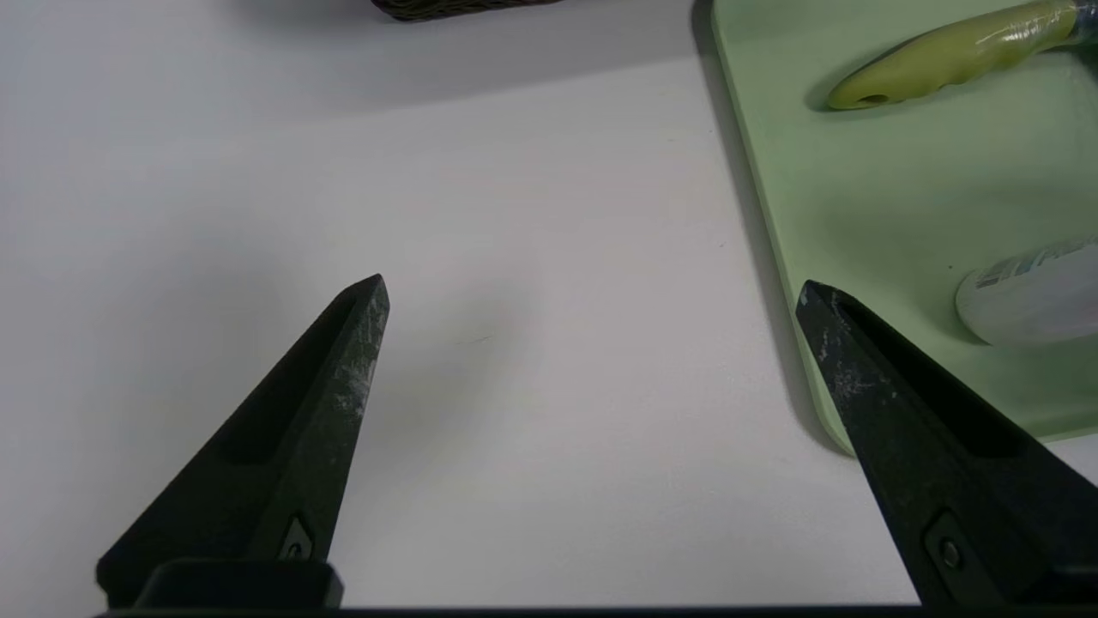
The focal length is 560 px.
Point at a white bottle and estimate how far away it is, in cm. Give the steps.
Pixel: (1027, 299)
Opposite edges: (1023, 254), (1041, 342)
Size in the image = sqrt((1041 - 1023)^2 + (342 - 254)^2) = 90 px
True size: about 3.8 cm
Distance = focal length * true size / size in the image = 560 * 3.8 / 90 = 23.6 cm
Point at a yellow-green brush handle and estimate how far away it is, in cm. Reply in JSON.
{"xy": [978, 45], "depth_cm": 26.4}
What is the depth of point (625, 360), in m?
0.264
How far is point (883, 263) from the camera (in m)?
0.271
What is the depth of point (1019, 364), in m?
0.261
